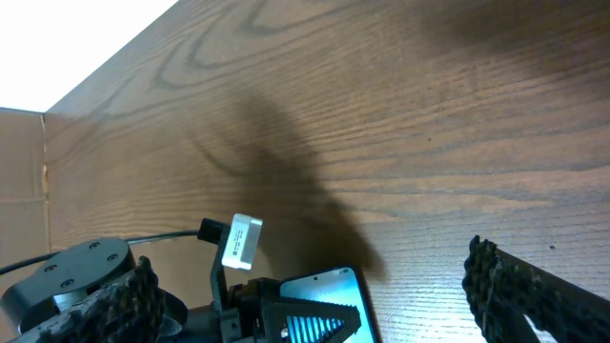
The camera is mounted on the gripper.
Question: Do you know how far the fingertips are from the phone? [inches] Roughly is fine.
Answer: Approximately 8 in.

